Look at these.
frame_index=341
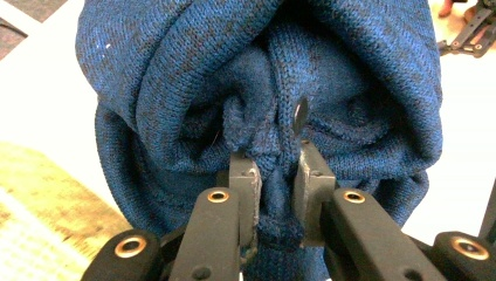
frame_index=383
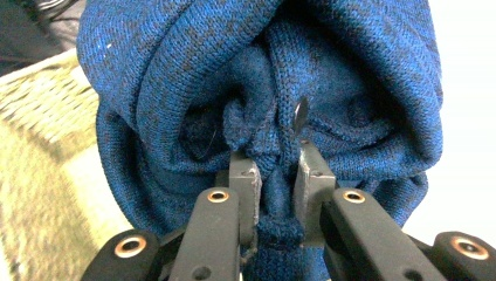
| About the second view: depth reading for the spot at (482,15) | 18 inches. |
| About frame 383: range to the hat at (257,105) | 3 inches. |
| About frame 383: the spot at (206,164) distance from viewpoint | 4 inches. |
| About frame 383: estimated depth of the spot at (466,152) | 14 inches. |
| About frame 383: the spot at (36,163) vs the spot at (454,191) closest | The spot at (36,163). |
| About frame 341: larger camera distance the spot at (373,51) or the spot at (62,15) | The spot at (62,15). |
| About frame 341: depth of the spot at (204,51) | 3 inches. |
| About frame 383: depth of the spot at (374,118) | 4 inches. |
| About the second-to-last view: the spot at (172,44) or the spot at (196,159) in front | The spot at (172,44). |
